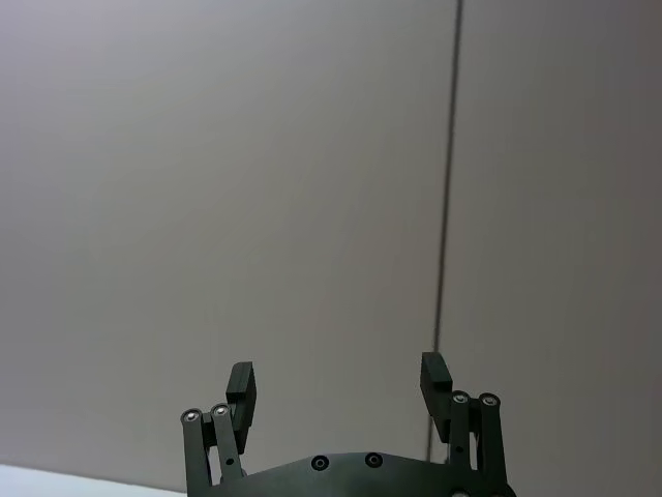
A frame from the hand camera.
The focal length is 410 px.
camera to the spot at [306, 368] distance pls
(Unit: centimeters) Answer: 46.1 cm.
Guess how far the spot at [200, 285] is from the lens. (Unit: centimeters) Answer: 47.6 cm.
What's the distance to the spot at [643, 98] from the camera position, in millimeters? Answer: 368 mm.
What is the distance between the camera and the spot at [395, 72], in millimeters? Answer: 410 mm.
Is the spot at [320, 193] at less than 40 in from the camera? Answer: Yes.
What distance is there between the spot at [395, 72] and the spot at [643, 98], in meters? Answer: 0.227 m.
